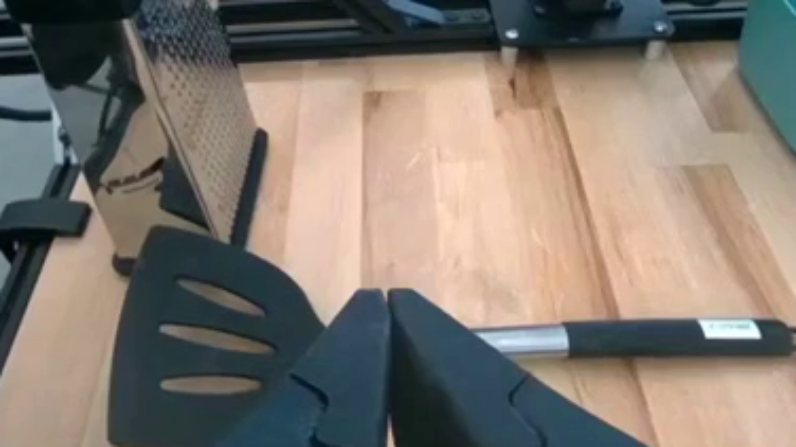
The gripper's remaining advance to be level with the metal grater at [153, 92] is 21.7 cm.
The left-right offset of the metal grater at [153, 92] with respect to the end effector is 9.1 cm to the left.
